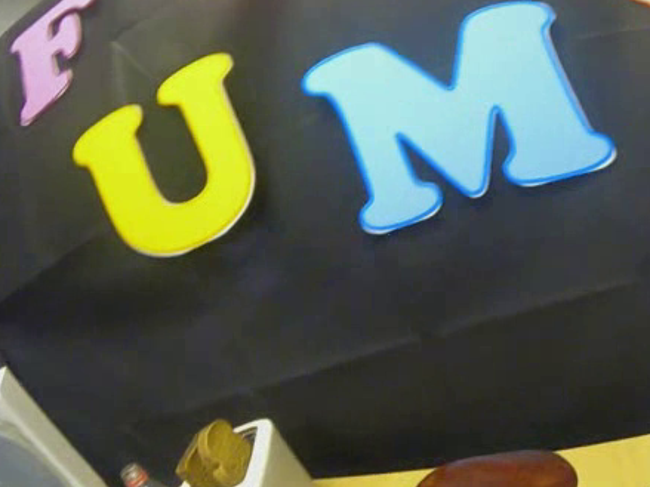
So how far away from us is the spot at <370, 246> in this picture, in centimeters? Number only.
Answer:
65.6
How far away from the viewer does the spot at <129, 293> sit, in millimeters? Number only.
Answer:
775
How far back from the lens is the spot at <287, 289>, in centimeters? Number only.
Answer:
70.1
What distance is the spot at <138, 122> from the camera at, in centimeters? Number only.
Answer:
71.8
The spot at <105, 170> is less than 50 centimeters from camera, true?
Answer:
no
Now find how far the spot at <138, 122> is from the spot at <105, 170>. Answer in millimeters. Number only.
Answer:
105
